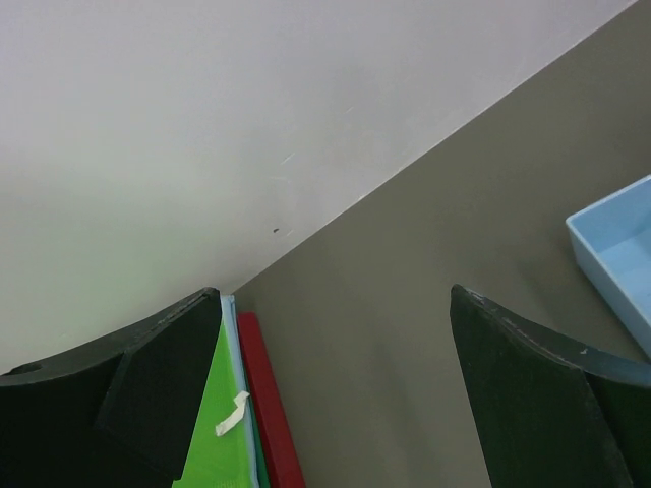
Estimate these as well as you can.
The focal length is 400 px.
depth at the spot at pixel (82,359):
0.080 metres
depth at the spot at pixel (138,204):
0.339 metres
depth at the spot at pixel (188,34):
0.260 metres
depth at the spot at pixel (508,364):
0.098 metres
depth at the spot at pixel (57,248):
0.343 metres
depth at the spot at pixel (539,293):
0.295 metres
